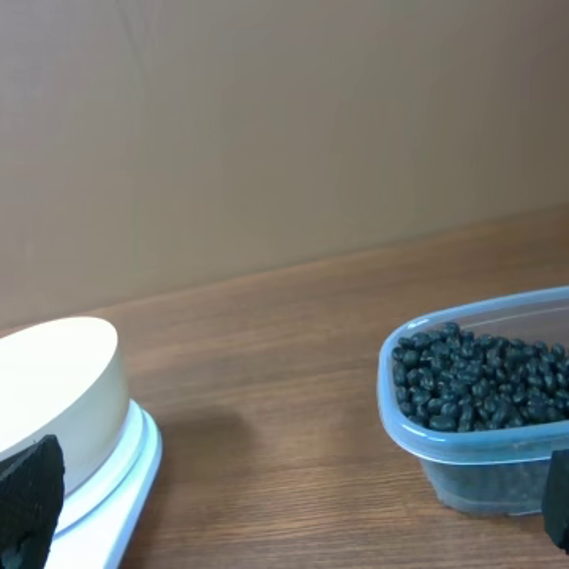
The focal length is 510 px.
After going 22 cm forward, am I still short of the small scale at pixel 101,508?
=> No.
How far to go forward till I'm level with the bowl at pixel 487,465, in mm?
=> 105 mm.
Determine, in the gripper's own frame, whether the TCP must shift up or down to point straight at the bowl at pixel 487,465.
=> Down.
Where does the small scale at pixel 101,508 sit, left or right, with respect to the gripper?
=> Left.
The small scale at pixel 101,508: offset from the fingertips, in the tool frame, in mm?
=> Left by 134 mm, down by 192 mm and forward by 161 mm.
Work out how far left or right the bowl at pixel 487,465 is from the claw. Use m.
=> Right by 0.079 m.
